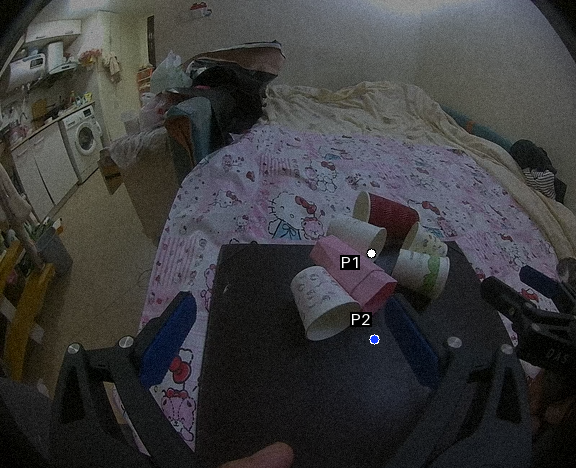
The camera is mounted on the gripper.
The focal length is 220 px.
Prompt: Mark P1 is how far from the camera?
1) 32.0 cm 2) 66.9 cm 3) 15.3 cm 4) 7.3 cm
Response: 1

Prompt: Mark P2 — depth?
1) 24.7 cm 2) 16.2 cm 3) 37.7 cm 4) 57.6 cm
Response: 1

